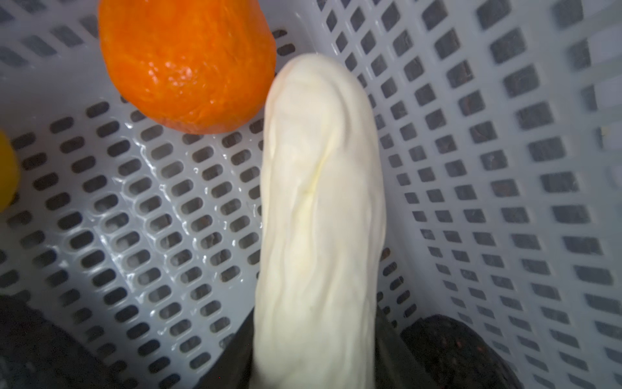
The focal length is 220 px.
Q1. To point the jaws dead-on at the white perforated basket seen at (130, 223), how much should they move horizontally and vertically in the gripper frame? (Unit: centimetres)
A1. left 9.2 centimetres; up 2.2 centimetres

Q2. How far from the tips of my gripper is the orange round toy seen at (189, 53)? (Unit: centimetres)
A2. 10.1 centimetres

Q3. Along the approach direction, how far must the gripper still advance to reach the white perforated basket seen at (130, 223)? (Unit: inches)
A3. 1.2 inches

